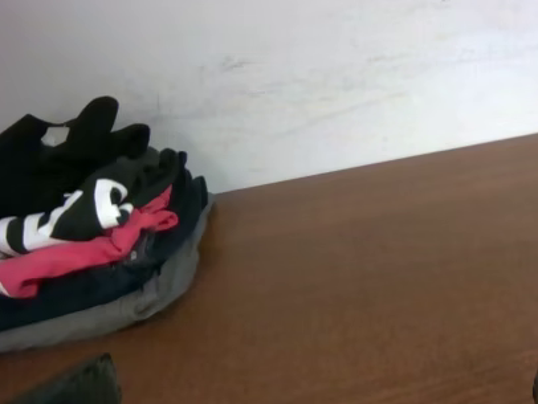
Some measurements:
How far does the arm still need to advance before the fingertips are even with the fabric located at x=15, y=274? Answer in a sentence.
Measured along the approach axis, the fingertips are short of the fabric located at x=15, y=274 by 9.2 inches.
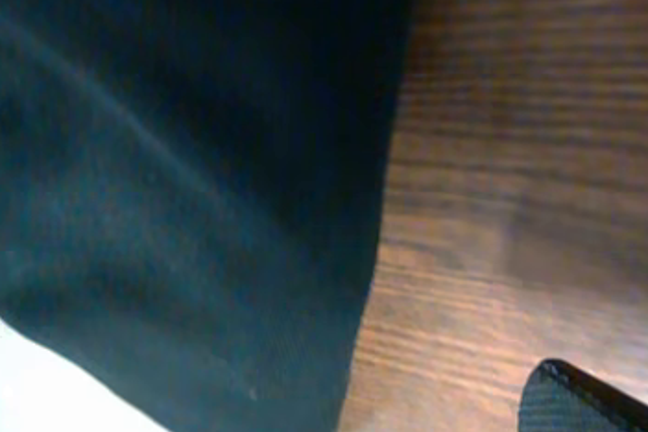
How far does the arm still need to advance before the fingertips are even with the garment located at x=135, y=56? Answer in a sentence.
Measured along the approach axis, the fingertips are short of the garment located at x=135, y=56 by 1.7 inches.
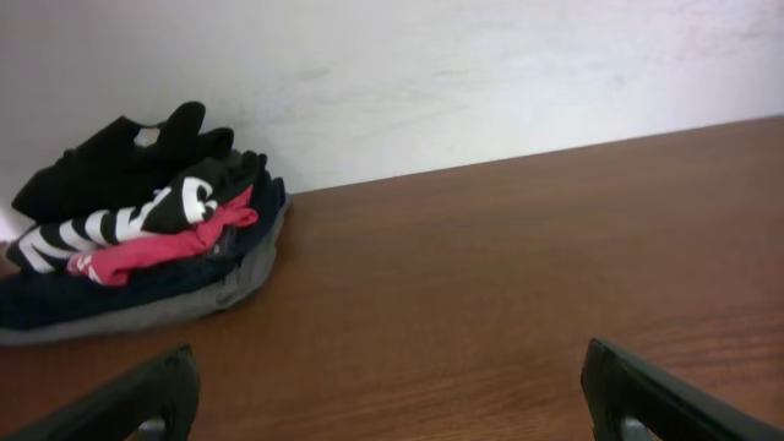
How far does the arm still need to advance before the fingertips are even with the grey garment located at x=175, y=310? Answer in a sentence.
Measured along the approach axis, the fingertips are short of the grey garment by 9.0 inches.
